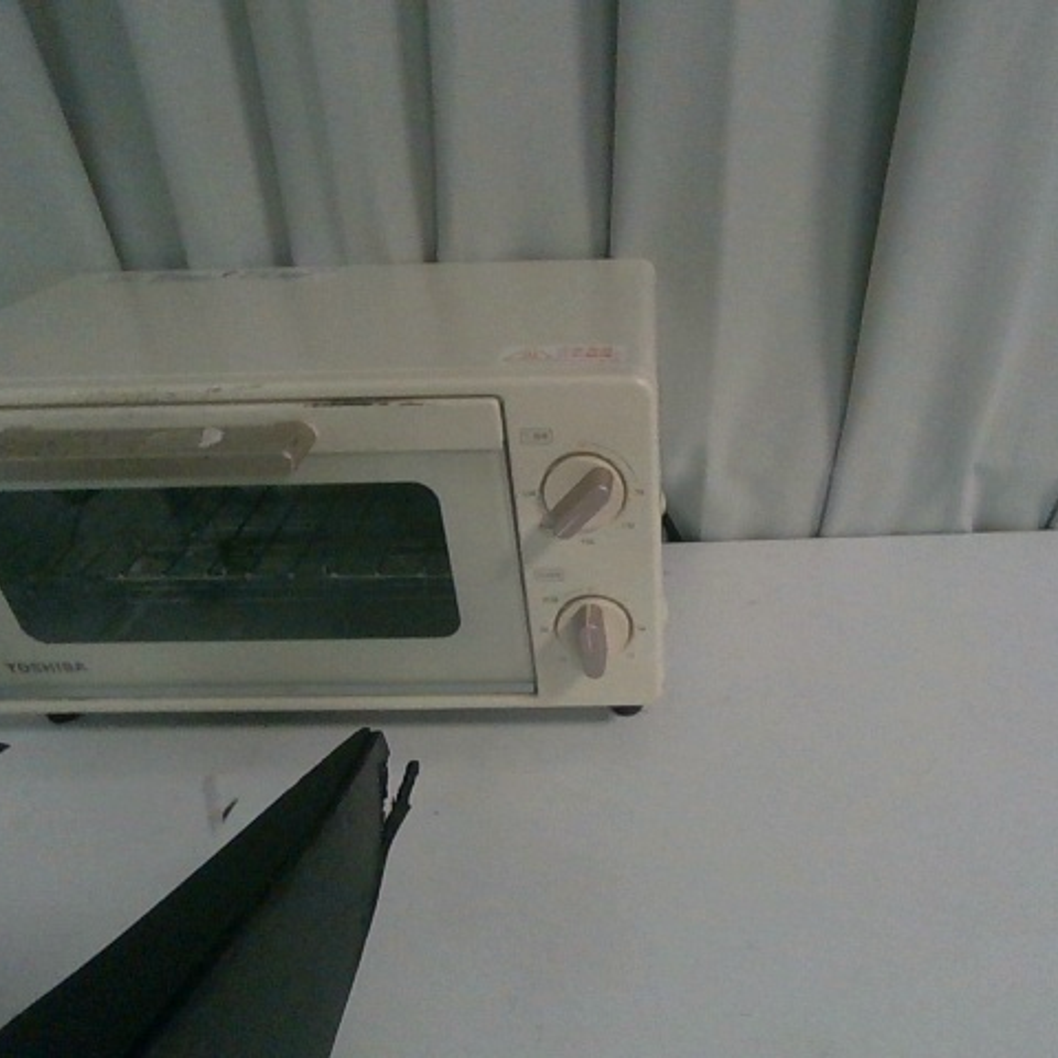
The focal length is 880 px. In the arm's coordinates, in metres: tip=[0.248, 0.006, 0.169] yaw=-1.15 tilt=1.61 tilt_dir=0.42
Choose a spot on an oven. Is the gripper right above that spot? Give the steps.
Oven: pixel (296, 477)
Where the gripper would land: below the image
Error right in the image ~ -0.159 m
Error up in the image ~ 0.269 m
Image right, in the arm's axes = (cos(yaw), sin(yaw)) = (cos(-1.15), sin(-1.15)) = (0.408, -0.913)
Image up, in the arm's axes = (-sin(yaw), cos(yaw)) = (0.913, 0.408)
Move = error right * image right + error up * image up = -0.159 * (0.408, -0.913) + 0.269 * (0.913, 0.408) = (0.181, 0.255) m
New position = tip + move = (0.248, 0.006) + (0.181, 0.255) = (0.429, 0.261) m
Distance to move = sqrt(0.181**2 + 0.255**2) = 0.313 m
Lined up (within 0.02 m)? 0.313 >= 0.02, so no
